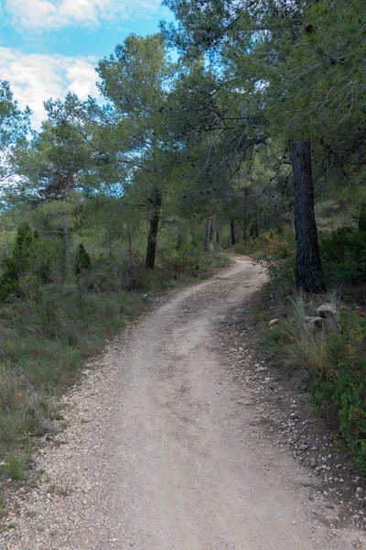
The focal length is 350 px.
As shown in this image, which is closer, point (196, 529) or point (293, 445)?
point (196, 529)

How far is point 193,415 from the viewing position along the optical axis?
4426 millimetres

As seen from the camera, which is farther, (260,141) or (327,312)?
(260,141)

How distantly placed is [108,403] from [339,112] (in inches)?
191

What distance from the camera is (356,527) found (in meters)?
2.62

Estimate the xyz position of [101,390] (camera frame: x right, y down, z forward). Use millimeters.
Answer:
(-1255, 1759, 5375)

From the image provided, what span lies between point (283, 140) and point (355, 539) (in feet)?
15.8

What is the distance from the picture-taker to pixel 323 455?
11.1ft

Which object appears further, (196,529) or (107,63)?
(107,63)

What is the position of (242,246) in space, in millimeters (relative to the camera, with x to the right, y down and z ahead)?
(4246, -2042, 24859)

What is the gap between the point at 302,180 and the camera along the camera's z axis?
7.15m

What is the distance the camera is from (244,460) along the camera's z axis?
3.51 meters

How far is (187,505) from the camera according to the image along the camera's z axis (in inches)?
117

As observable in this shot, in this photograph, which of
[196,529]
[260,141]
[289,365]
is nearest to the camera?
[196,529]

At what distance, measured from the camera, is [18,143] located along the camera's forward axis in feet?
42.7

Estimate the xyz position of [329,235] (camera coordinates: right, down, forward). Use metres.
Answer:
(3.84, -1.04, 9.18)

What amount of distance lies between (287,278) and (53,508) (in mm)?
6484

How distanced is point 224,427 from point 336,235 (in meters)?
6.24

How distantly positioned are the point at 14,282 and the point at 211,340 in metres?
8.73

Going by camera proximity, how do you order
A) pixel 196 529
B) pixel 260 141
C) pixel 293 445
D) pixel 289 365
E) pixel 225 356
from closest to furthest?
pixel 196 529, pixel 293 445, pixel 289 365, pixel 225 356, pixel 260 141

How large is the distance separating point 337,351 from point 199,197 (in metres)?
5.02

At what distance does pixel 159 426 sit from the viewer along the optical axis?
4227 mm

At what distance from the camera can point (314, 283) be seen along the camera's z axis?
7125mm
